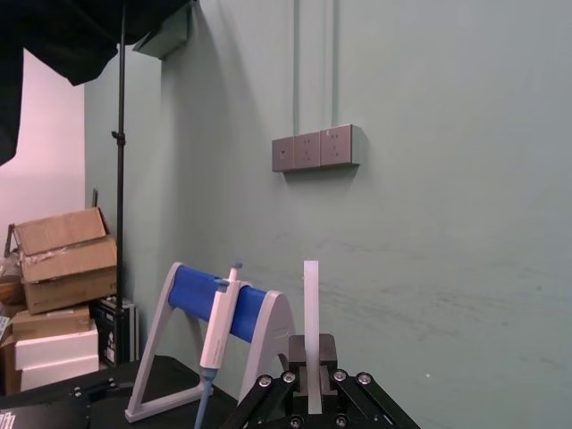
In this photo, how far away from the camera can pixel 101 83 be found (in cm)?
212.0

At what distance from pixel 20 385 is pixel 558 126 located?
2.000m

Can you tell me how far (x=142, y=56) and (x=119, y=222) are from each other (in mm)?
918

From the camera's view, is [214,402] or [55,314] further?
[55,314]

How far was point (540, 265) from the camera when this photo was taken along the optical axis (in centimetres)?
55.6

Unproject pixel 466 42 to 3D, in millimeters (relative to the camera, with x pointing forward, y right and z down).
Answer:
(632, 321, -322)

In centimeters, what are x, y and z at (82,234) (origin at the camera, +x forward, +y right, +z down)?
(168.9, -100.0, 7.0)

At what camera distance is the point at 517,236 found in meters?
0.576

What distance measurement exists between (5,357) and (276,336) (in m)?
1.707

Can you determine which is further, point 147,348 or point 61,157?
point 61,157

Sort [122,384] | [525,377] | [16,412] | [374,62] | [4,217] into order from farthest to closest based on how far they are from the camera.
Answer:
1. [4,217]
2. [374,62]
3. [525,377]
4. [122,384]
5. [16,412]

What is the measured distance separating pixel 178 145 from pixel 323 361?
1.386 m

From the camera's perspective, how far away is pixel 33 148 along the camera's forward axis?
218.6cm

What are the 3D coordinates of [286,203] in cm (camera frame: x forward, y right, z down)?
(96.6, -0.9, -4.6)

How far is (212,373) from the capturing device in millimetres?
470

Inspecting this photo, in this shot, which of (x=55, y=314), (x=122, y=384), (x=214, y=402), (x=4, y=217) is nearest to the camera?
(x=122, y=384)

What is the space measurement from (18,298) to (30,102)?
1210 mm

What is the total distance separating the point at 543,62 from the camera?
551mm

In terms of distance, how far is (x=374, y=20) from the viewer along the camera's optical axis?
2.512ft

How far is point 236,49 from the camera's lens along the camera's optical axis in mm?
1125

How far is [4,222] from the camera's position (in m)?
2.119

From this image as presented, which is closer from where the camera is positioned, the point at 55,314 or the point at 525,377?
the point at 525,377

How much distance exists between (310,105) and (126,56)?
1381 millimetres
